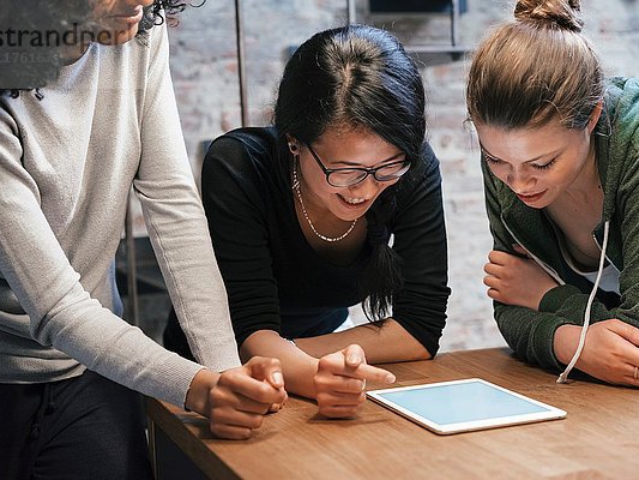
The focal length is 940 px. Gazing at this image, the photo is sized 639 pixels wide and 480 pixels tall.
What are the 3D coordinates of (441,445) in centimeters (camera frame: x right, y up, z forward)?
(15, -25, 113)

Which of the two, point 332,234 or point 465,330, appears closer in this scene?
point 332,234

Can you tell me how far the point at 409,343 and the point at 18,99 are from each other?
724 millimetres

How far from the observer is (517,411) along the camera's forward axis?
124cm

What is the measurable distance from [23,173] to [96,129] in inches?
7.6

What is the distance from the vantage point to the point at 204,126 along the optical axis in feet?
9.14

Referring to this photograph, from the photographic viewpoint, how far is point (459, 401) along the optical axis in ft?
4.29

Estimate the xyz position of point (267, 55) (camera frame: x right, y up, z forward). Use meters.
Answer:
(-0.16, 0.55, 2.84)

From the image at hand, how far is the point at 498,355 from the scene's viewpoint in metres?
1.61

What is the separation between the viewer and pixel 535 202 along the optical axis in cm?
145

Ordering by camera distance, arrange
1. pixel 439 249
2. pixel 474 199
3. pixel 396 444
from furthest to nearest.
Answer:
pixel 474 199, pixel 439 249, pixel 396 444

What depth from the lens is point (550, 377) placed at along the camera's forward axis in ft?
4.76

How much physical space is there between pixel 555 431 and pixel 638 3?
2443mm

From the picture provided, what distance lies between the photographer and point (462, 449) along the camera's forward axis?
111cm

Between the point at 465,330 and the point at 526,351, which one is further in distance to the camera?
the point at 465,330

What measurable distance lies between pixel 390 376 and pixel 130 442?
0.45m

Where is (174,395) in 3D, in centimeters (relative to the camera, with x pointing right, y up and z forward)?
(-19, -20, 124)

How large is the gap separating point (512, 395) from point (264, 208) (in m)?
0.52

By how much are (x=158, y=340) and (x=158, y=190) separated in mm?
1419

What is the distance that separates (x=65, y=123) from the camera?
1.37 m

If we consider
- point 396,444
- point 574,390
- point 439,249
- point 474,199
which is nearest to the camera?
point 396,444

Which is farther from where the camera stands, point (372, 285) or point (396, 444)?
point (372, 285)

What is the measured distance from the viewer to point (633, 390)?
1348 mm
